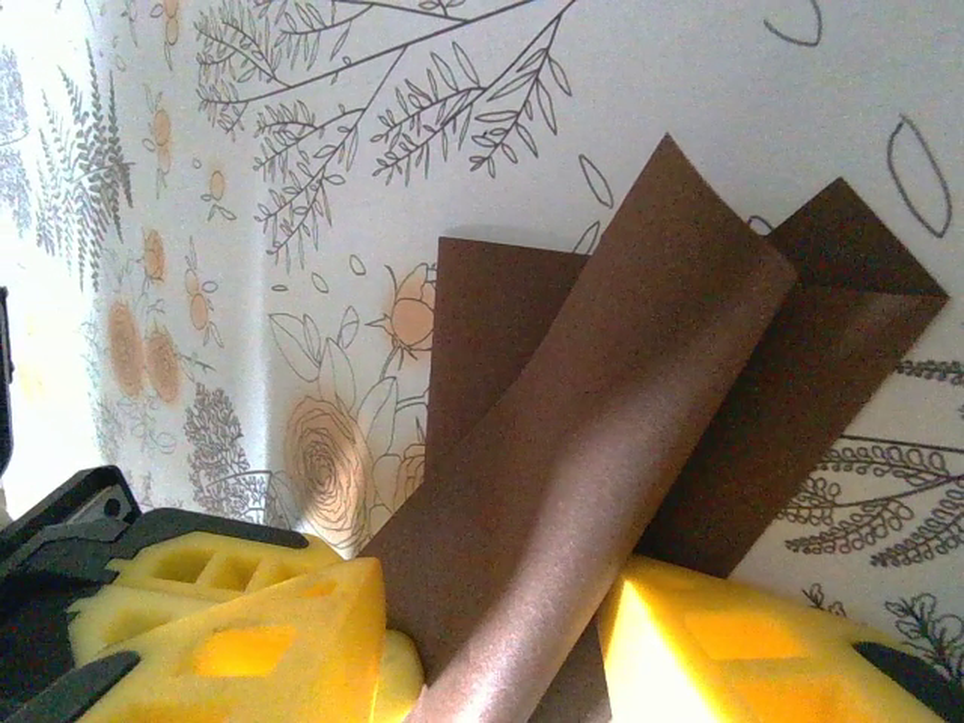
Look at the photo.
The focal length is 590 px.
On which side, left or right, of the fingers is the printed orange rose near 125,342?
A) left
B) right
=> A)
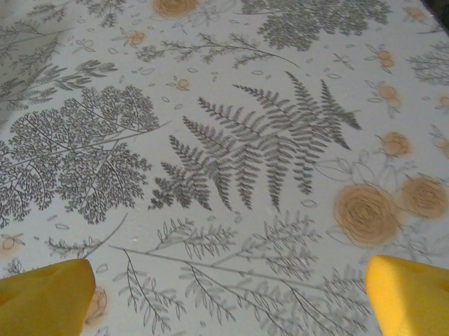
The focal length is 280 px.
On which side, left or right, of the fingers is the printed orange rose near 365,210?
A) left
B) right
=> B)
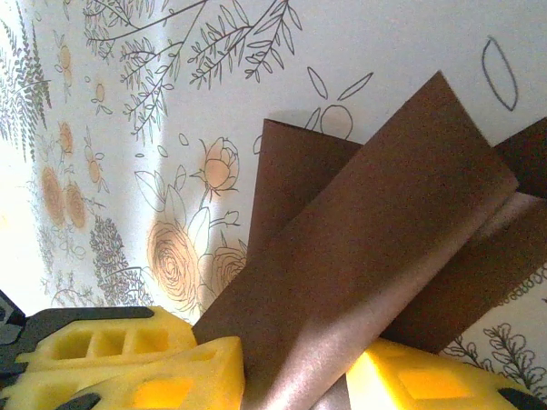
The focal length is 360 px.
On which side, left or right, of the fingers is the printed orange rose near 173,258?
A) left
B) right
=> A)
